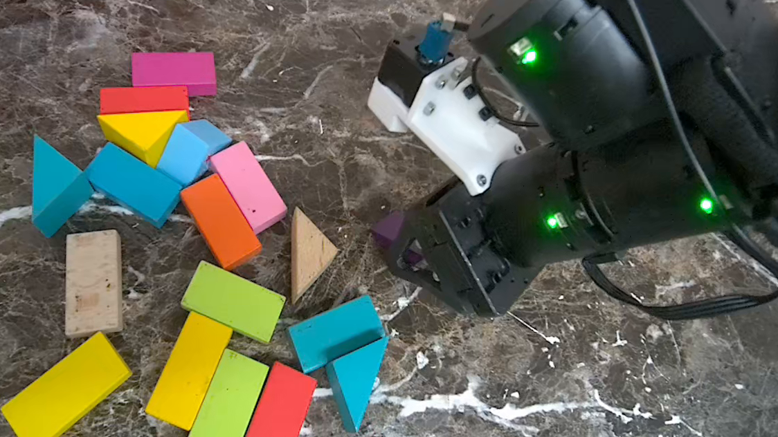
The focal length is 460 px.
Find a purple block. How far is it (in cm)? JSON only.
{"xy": [156, 68], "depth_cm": 34.9}
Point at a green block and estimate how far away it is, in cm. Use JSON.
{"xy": [221, 425], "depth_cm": 27.1}
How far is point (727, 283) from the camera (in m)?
0.403
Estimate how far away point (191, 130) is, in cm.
32.6
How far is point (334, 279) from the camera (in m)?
0.333
